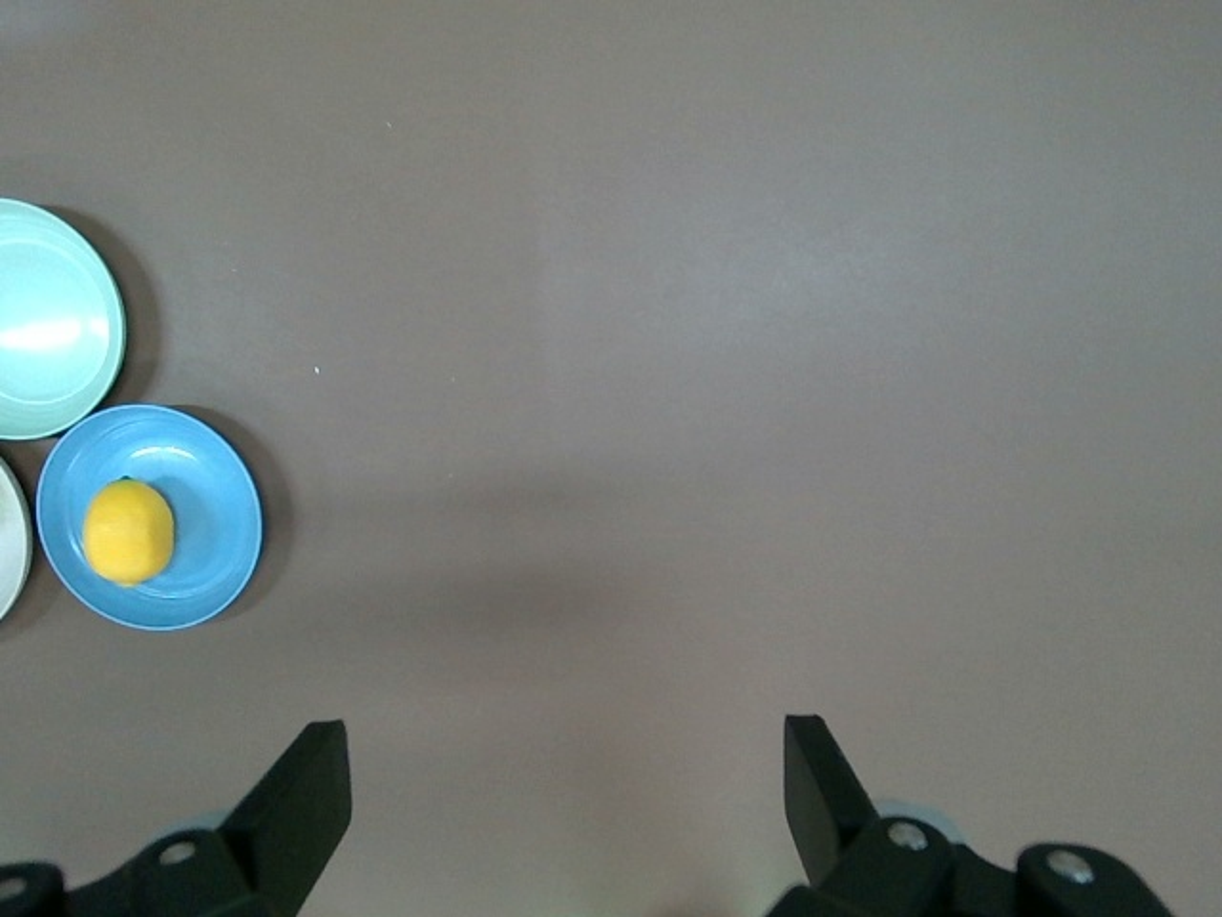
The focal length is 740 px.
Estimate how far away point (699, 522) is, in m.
0.634
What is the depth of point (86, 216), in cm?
62.2
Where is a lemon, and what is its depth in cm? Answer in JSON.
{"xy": [128, 520], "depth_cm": 59.6}
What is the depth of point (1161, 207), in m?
0.581
